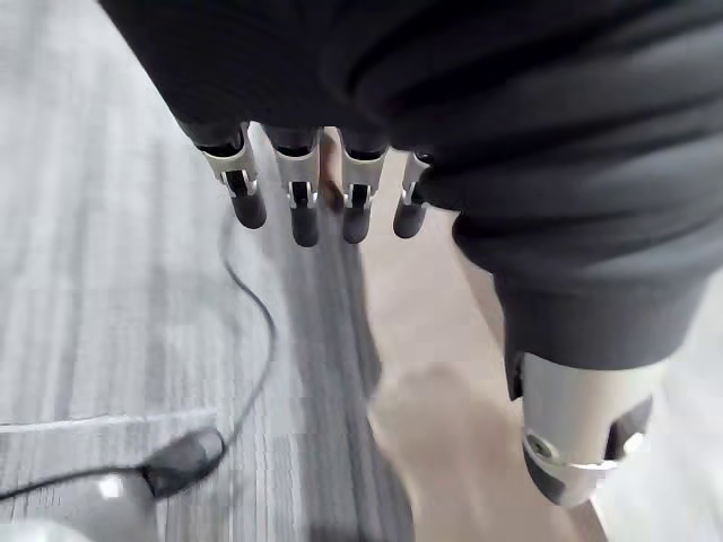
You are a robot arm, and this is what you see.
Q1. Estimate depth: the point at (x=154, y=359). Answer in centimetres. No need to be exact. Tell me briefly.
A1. Maybe 60 cm.

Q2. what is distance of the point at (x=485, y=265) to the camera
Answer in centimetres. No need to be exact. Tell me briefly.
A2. Roughly 7 cm.

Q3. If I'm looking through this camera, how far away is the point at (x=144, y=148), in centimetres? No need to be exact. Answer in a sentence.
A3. It's about 75 cm away.

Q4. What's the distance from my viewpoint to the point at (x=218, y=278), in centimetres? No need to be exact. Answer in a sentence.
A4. I'd estimate 69 cm.

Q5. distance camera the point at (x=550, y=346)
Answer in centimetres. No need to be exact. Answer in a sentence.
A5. It's roughly 6 cm from the lens.

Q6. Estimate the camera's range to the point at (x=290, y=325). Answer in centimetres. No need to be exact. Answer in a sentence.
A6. The depth is 69 cm.

